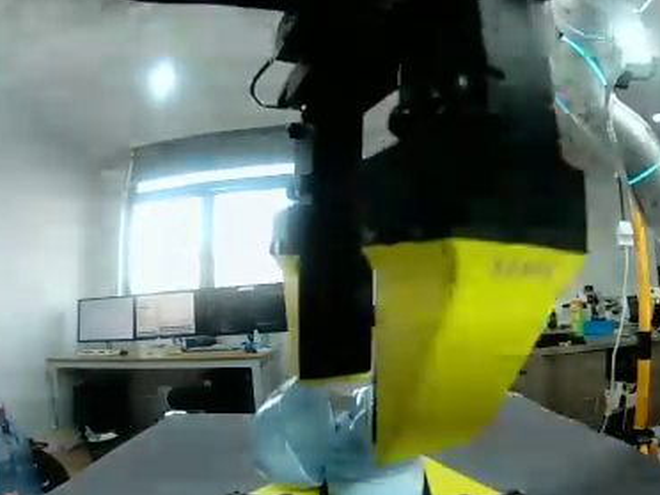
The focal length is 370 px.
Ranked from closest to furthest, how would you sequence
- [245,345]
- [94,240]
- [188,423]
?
1. [188,423]
2. [245,345]
3. [94,240]

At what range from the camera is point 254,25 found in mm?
2012

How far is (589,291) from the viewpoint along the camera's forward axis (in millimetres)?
2119

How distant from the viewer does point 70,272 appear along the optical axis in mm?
2518

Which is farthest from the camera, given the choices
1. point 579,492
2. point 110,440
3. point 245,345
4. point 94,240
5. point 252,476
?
point 94,240

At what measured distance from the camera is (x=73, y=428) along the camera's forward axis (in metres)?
2.15

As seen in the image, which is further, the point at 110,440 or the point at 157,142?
the point at 157,142

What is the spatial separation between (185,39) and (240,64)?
1.465 feet

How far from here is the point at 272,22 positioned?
2.00 meters

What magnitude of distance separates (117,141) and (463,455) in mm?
3465

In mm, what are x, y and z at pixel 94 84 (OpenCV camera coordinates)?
(-1748, -1296, 2187)

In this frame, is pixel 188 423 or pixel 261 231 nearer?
pixel 188 423

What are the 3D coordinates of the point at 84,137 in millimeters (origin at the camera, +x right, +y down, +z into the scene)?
(-2162, -1073, 2685)

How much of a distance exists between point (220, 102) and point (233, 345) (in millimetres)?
1822

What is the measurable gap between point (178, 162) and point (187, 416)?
289.0cm

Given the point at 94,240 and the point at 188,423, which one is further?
the point at 94,240

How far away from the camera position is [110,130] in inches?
107.08

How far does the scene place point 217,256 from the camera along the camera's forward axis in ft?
9.88

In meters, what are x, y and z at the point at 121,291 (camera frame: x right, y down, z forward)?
(-1.791, 0.293, 2.832)

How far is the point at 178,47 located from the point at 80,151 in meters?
1.40

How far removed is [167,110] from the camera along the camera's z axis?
2.67 metres

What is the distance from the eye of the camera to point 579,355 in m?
1.30

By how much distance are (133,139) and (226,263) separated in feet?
4.72
